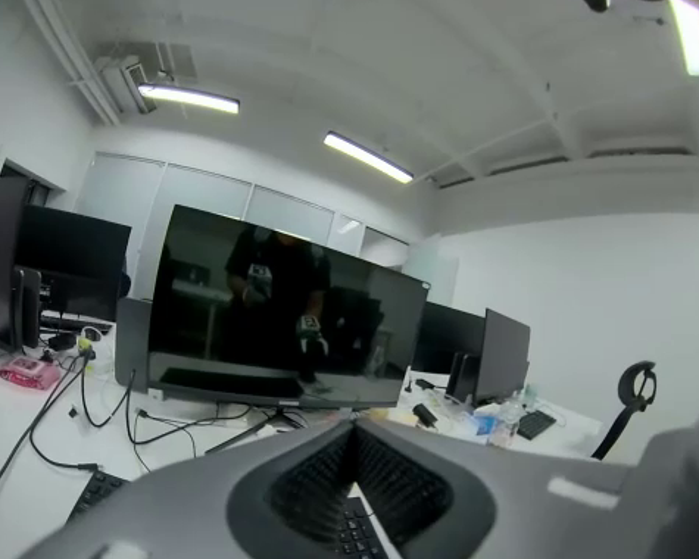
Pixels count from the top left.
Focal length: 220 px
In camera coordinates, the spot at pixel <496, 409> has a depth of 0.65 meters.
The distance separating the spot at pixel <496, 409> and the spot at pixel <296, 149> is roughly 3.44 meters.
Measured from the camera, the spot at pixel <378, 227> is 3.41 meters away.
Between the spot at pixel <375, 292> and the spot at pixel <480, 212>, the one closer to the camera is the spot at pixel <375, 292>.
